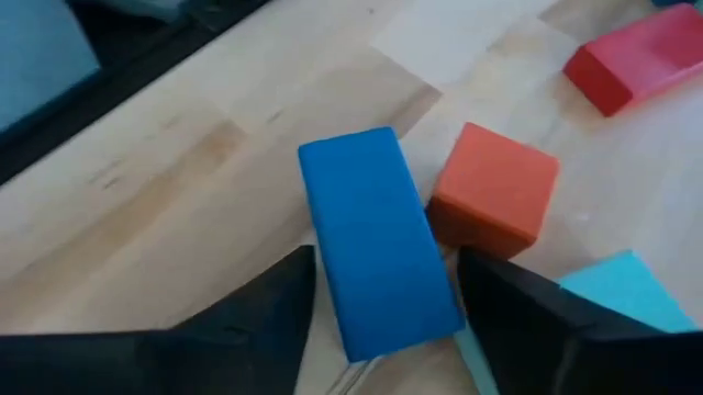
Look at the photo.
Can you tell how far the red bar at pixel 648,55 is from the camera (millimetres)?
Roughly 139 millimetres.
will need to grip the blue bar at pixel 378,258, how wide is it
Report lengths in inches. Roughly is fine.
I'd put it at 1 inch.
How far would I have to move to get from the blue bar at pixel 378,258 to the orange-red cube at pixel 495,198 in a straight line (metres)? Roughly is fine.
0.04 metres
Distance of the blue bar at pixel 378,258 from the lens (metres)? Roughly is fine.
Close to 0.09 metres.
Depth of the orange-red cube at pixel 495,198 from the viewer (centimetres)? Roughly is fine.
10 centimetres or so.
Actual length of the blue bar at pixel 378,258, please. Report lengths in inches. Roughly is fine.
I'd guess 2 inches.
